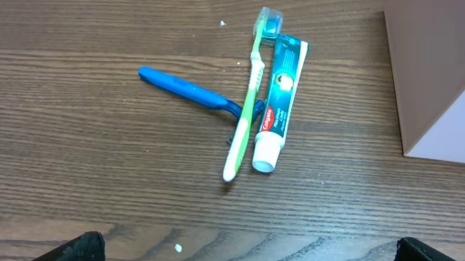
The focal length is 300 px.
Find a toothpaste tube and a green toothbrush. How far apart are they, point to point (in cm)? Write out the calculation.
Toothpaste tube: at (290, 52), depth ~ 25.8 cm
Green toothbrush: at (270, 18), depth ~ 28.4 cm
Offset in the image plane ~ 4.4 cm
Depth offset = 28.4 - 25.8 = 2.6 cm
Total distance = sqrt(offset in the image plane**2 + depth offset**2) = sqrt(4.4**2 + 2.6**2) = 5.1 cm
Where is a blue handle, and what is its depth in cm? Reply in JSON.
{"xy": [166, 82], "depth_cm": 24.2}
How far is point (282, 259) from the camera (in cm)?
18.2
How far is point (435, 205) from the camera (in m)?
0.200
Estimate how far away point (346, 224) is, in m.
0.193
